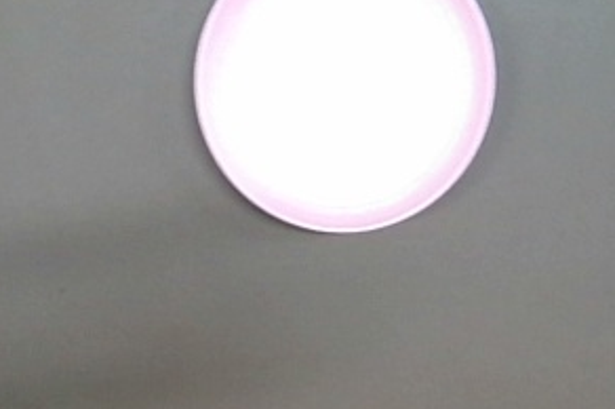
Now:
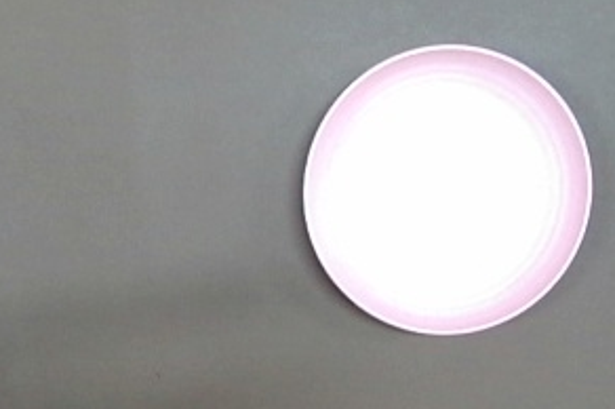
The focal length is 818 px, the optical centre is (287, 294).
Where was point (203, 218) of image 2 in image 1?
[95, 123]
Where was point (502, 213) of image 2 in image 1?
[404, 104]
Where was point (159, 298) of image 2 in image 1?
[56, 210]
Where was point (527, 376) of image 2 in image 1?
[438, 270]
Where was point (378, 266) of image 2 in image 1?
[280, 165]
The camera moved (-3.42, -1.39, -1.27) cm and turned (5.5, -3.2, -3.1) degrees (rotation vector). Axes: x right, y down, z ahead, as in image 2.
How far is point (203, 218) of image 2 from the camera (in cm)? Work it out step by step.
Same point in image 1: (95, 123)
Lens distortion: small
Corrected for the turn = (95, 123) rotated by (-5.5, 3.2, 3.1) degrees = (152, 196)
Parallax in x = 152 - 203 = -51 px
Pixels from centre = 152 - 287 = -135 px
Depth = (focal length * move right - pixels from centre * move ahead) / parallax = (818 * (-3.42) - (-135) * (-1.27)) / (-51) = (-2797.56 - 171.45) / (-51) = -2969.01 / (-51) = 58.2 cm
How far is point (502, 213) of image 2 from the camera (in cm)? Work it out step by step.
Same point in image 1: (404, 104)
Lens distortion: small
Corrected for the turn = (404, 104) rotated by (-5.5, 3.2, 3.1) degrees = (457, 191)
Parallax in x = 457 - 502 = -45 px
Pixels from centre = 457 - 287 = 170 px
Depth = (focal length * move right - pixels from centre * move ahead) / parallax = (818 * (-3.42) - 170 * (-1.27)) / (-45) = (-2797.56 - (-215.9)) / (-45) = -2581.66 / (-45) = 57.4 cm
